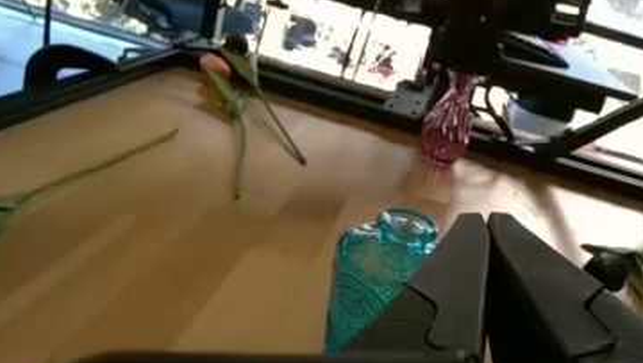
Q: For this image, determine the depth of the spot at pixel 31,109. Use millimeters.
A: About 561 millimeters
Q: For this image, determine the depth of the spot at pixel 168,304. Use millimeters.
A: About 376 millimeters
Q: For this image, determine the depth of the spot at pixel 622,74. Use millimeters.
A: About 3181 millimeters
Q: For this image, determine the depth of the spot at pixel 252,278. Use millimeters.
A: About 417 millimeters
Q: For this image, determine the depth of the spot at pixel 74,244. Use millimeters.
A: About 414 millimeters
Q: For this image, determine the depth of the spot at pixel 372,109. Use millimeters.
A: About 764 millimeters
